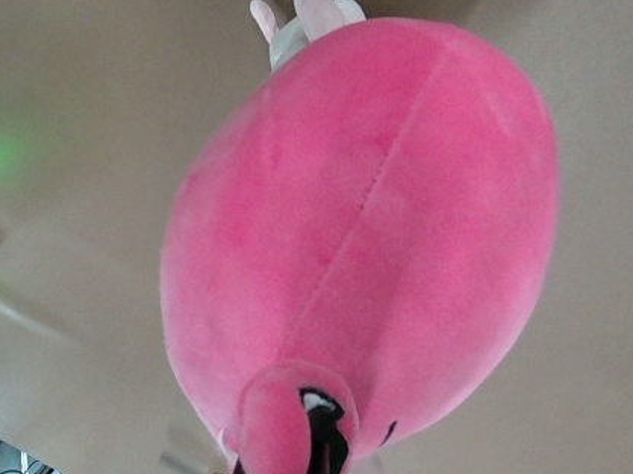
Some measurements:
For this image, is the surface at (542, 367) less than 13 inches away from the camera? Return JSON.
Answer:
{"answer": false}
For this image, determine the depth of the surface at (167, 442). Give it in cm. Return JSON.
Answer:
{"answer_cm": 104.2}
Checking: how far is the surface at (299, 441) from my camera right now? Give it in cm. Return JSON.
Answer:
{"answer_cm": 13.2}
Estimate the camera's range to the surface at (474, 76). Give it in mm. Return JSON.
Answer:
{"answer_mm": 187}
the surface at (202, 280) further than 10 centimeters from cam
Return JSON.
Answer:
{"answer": true}
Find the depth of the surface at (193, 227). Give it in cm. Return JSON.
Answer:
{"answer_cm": 17.9}
